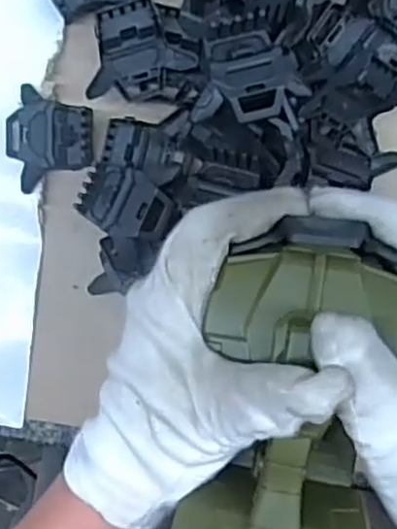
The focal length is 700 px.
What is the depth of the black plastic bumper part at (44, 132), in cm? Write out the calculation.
Endpoints: (29, 84), (29, 194)
Physical span ~ 7.2 cm
Apparent span = 194 - 84 = 110 px
Depth = focal length * physical span / apparent span = 700 * 7.2 / 110 = 45.8 cm
